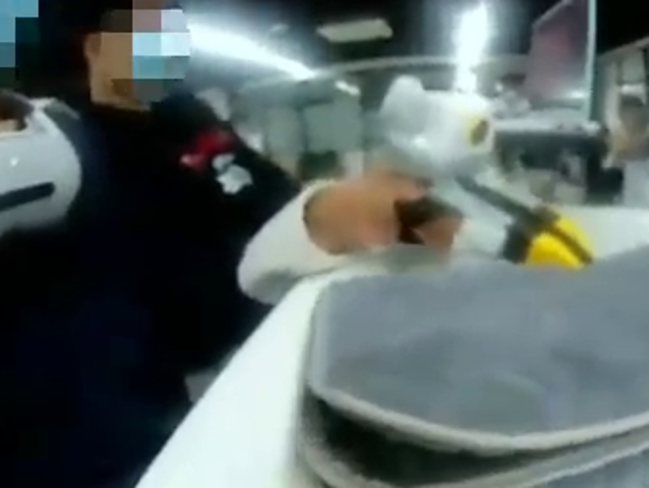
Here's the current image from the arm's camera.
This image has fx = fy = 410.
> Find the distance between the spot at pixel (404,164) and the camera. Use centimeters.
31.9 cm
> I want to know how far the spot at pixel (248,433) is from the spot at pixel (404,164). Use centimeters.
23.4 cm
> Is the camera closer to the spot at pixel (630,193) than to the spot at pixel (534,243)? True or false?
false
